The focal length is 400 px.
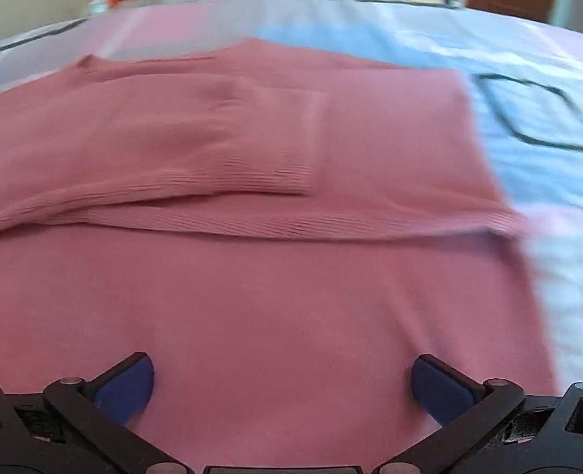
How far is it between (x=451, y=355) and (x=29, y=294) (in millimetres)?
196

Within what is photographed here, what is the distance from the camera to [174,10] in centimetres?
45.6

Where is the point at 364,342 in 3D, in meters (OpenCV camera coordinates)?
(0.029, 0.041, 0.150)

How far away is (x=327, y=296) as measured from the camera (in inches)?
6.47

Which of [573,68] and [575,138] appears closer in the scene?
[575,138]

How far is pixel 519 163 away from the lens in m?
0.228

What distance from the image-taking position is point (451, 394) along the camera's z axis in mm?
99

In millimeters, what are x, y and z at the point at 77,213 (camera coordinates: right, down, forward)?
(-115, -14, 191)

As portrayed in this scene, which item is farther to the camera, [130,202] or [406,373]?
[130,202]

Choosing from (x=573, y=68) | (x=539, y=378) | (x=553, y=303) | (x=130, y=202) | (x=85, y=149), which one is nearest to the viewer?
(x=539, y=378)

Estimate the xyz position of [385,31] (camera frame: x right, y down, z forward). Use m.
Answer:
(0.100, -0.219, 0.371)

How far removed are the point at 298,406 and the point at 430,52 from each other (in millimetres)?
345

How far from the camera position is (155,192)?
0.629ft

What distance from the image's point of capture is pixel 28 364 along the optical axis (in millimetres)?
138

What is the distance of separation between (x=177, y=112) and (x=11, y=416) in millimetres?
222

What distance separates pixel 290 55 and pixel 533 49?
30.5 cm

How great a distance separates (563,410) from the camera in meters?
0.064

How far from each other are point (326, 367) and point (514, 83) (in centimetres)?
31.9

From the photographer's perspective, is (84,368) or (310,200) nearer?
(84,368)

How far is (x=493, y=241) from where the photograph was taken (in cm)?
18.3

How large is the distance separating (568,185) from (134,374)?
0.876ft

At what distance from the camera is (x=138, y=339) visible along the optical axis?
0.490 ft

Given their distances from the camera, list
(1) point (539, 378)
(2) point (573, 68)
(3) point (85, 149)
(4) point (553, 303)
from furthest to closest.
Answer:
1. (2) point (573, 68)
2. (3) point (85, 149)
3. (4) point (553, 303)
4. (1) point (539, 378)
